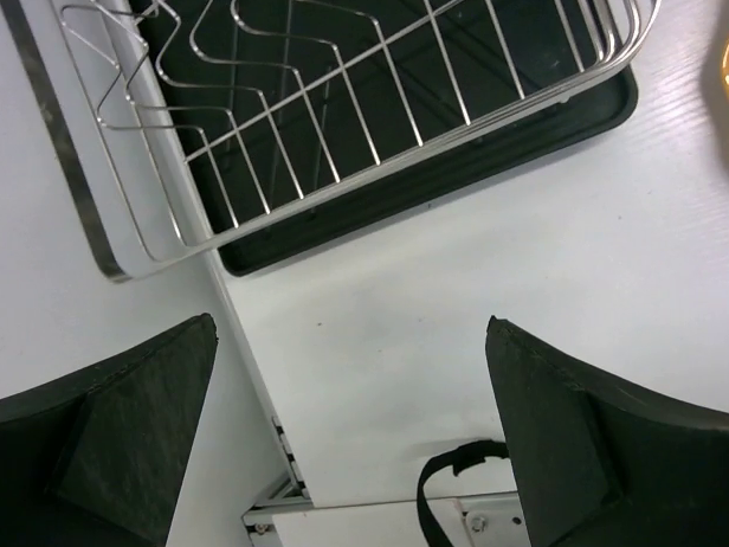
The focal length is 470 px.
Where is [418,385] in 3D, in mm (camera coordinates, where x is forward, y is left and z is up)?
(361, -42, -87)

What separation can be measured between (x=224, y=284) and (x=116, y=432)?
352 mm

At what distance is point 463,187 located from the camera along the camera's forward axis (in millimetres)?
314

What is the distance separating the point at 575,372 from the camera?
95 mm

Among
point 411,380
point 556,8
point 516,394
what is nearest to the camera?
point 516,394

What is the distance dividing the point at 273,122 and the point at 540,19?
0.628 ft

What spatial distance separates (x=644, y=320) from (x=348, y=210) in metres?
0.21

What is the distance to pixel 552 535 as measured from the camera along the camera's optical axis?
96mm

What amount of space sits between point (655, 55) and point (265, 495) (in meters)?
0.52

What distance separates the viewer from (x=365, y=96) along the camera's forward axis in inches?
12.32

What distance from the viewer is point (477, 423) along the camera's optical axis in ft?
1.13

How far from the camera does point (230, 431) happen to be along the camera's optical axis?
1.676 ft

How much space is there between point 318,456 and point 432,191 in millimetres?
262

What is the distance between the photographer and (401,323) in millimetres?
356

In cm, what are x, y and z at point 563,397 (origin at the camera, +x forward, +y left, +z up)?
(8.9, -3.9, -2.4)

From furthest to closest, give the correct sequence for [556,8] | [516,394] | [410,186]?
[410,186] > [556,8] > [516,394]

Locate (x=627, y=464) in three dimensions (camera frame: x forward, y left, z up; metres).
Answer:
(0.068, -0.039, -0.028)

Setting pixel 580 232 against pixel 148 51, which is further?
pixel 148 51

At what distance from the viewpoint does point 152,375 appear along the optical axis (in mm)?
107

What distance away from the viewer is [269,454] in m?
0.54

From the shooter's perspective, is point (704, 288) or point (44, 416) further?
point (704, 288)

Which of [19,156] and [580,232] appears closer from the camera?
[580,232]

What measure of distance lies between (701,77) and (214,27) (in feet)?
1.08
